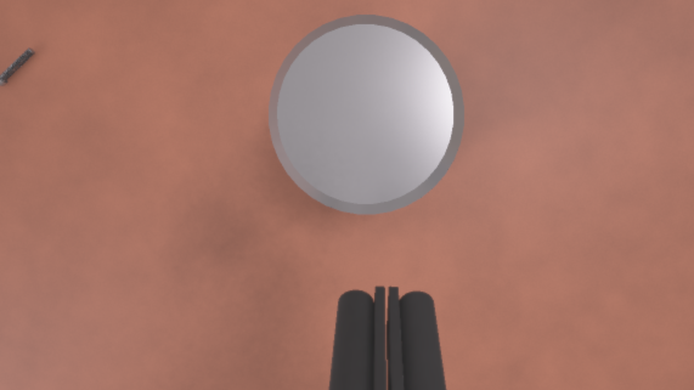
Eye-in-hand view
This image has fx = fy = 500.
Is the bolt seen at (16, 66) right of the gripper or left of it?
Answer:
Left.
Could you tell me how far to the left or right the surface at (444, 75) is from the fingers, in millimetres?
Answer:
Right 20 mm.
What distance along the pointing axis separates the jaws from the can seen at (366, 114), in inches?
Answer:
3.5 in.
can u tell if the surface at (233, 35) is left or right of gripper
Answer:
Left.
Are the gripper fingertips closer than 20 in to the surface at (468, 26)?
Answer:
Yes.
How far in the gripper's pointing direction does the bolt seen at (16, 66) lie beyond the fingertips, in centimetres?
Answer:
22.1 cm.
